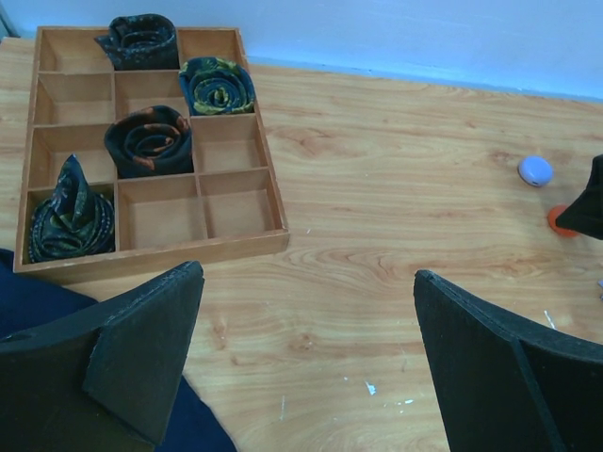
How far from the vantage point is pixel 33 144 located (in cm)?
40.0

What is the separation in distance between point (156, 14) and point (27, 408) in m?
0.551

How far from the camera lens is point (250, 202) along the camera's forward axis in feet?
1.498

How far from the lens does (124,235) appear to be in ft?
1.258

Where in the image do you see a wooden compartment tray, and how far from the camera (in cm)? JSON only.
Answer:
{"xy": [235, 202], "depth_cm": 45.3}

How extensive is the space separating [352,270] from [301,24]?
1.278ft

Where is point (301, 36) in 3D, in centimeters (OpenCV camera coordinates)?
(-0.9, -30.6, 57.9)

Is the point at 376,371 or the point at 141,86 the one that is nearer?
the point at 376,371

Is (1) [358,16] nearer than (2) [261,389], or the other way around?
(2) [261,389]

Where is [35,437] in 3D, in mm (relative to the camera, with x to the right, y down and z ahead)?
(-49, 37, 65)

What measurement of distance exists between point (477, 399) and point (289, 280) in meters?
0.338

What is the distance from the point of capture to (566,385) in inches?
2.37

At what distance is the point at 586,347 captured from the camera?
7.4 centimetres

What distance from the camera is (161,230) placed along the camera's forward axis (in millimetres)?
421

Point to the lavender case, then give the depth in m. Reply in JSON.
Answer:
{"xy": [535, 170], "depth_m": 0.549}

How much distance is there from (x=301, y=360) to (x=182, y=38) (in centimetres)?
46.9

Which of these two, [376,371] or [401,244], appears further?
[401,244]

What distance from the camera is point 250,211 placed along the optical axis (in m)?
0.452

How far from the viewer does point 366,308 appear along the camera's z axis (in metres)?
0.423
